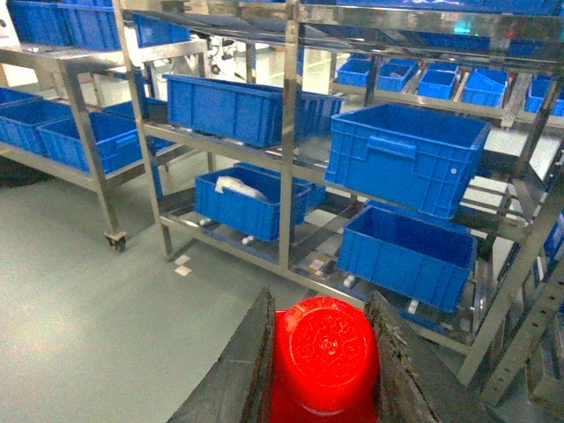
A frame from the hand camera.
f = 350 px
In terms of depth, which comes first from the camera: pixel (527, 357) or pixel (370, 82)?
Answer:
pixel (527, 357)
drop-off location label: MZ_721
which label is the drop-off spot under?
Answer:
The drop-off location label is MZ_721.
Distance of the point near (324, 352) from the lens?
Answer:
3 inches
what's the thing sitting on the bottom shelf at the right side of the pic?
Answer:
It's an open blue plastic crate.
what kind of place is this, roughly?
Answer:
It looks like a storage or warehouse area with metal shelving racks on a smooth grey floor.
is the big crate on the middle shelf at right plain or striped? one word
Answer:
Plain
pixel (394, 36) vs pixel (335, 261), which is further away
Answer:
pixel (335, 261)
